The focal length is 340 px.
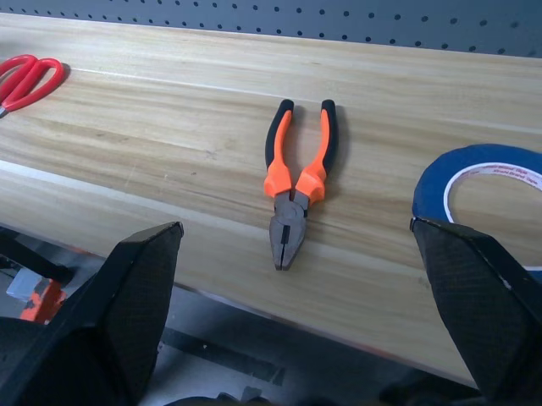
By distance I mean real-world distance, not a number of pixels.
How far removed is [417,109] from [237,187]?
164mm

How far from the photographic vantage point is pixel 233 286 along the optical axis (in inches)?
8.32

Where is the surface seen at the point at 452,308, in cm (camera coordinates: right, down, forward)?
(4.6, 2.6, 8.2)

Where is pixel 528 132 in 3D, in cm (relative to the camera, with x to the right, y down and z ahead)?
(20.0, -5.4, 25.2)

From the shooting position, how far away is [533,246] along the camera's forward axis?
203 millimetres

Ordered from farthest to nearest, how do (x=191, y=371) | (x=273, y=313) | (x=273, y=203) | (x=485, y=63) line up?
(x=191, y=371)
(x=485, y=63)
(x=273, y=203)
(x=273, y=313)

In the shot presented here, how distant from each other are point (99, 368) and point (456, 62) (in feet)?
1.173

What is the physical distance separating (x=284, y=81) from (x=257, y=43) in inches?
2.89

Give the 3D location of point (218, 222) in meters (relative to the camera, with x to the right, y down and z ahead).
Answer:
(-0.034, 0.014, 0.239)

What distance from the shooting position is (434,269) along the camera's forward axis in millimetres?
92

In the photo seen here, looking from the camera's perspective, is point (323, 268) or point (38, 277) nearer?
point (323, 268)

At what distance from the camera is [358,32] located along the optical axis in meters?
0.332

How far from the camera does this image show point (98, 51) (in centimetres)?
38.4

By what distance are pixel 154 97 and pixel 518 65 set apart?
0.335m

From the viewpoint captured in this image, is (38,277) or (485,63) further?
(38,277)

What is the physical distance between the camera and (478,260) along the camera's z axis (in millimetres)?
72

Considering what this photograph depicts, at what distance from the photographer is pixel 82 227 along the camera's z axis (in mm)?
250

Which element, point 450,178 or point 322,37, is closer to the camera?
point 450,178

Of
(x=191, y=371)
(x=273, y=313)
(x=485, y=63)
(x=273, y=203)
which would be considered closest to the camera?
(x=273, y=313)

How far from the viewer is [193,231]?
0.778 feet

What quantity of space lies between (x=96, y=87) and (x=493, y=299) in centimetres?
38.3

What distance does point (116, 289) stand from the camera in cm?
6.4

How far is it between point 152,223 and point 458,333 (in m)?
0.211
